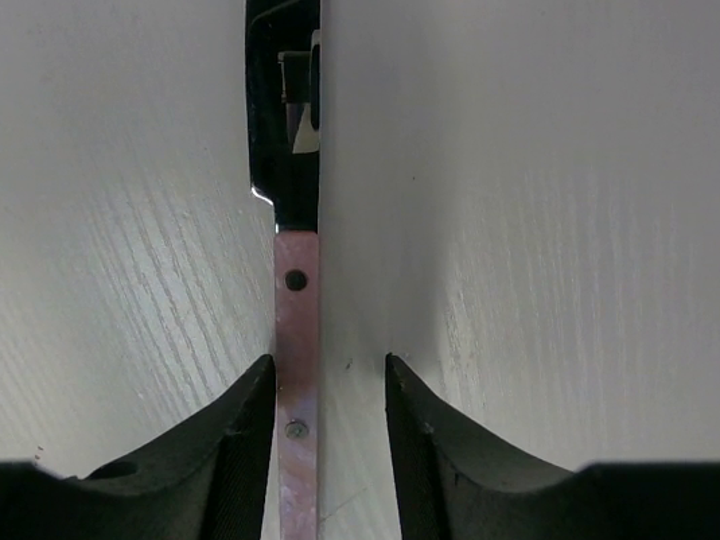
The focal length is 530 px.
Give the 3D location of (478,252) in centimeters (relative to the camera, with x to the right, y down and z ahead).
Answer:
(3.1, -0.5, 14.1)

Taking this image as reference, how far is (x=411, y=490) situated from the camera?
103mm

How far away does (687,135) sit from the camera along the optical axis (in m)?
0.132

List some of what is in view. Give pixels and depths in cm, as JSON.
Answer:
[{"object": "pinkish riveted handle", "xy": [298, 360], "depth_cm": 14.3}]

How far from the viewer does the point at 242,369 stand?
0.500 feet

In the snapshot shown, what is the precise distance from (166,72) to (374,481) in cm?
13.3

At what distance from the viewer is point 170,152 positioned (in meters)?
0.130

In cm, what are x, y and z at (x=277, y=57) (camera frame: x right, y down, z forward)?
(-1.9, -4.9, 12.0)

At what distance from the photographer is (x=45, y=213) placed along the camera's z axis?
13.5cm

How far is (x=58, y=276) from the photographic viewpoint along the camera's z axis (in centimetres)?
14.1

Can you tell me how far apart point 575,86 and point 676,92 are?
0.079ft

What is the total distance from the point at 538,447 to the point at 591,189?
0.080 meters

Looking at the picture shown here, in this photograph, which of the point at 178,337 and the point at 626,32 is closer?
the point at 626,32

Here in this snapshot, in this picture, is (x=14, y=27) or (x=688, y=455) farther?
(x=688, y=455)

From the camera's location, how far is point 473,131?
0.428ft

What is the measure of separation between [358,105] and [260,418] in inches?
3.00

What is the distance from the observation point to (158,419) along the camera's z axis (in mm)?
158

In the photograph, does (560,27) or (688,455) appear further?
(688,455)
